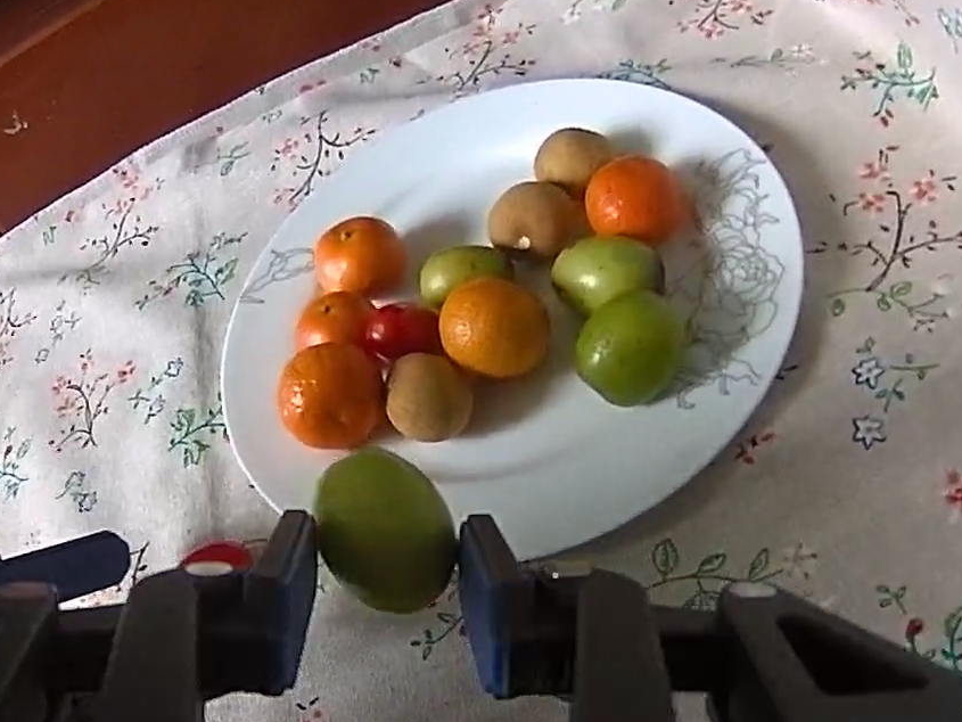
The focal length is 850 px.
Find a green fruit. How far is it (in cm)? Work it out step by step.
Pixel: (631, 345)
Edge pixels: (595, 389), (670, 304)
Apparent size = √((670 − 595)² + (389 − 304)²) = 113 px
Real size ≈ 3.1 cm
Depth = focal length × real size / apparent size = 850 × 3.1 / 113 = 23.3 cm
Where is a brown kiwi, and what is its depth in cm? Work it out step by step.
Pixel: (536, 218)
Edge pixels: (528, 254), (550, 184)
Apparent size = √((550 − 528)² + (254 − 184)²) = 73 px
Real size ≈ 2.5 cm
Depth = focal length × real size / apparent size = 850 × 2.5 / 73 = 29.1 cm
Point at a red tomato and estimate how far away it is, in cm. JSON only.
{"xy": [396, 330], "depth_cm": 26.2}
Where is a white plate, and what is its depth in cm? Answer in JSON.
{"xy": [561, 464], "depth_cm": 23.2}
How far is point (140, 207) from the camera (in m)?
0.42
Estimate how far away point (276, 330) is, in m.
0.31
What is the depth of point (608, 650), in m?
0.08
